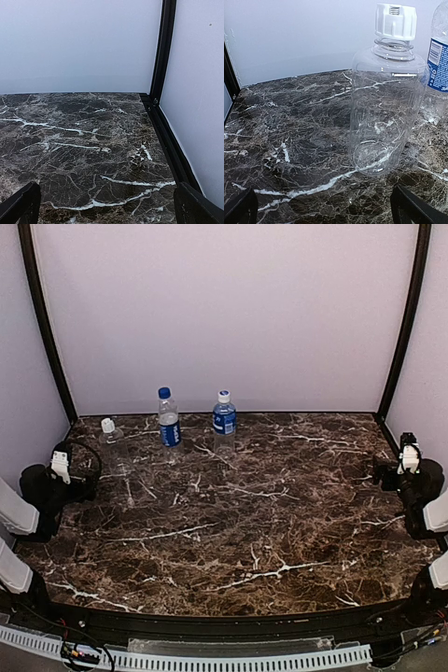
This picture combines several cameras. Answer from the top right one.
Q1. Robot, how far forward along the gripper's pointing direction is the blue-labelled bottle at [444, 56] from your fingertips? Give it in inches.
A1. about 5.2 inches

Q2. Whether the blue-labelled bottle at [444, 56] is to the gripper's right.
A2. yes

